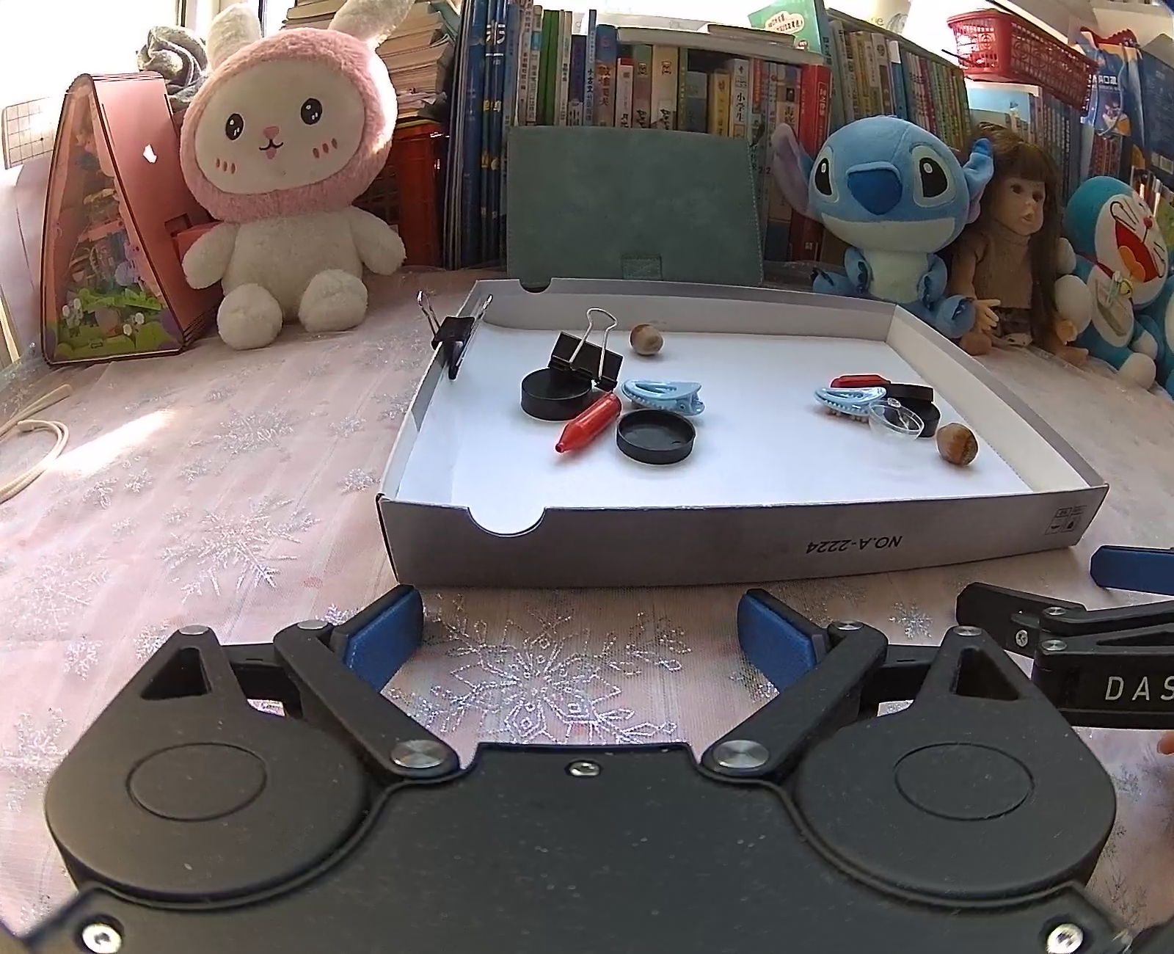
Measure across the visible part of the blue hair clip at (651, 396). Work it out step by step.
Real span ≈ 3.6 cm
Opposite edges: (623, 395), (701, 400)
Apparent span = √((701 − 623)² + (400 − 395)²) = 78 px
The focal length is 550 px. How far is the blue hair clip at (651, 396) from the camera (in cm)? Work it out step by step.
Depth = focal length × real span / apparent span = 550 × 3.6 / 78 = 25.4 cm
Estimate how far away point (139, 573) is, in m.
0.151
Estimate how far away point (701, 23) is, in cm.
51.5
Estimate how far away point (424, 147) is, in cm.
39.2
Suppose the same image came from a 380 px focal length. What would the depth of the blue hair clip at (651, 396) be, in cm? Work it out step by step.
Depth = focal length × real span / apparent span = 380 × 3.6 / 78 = 17.5 cm
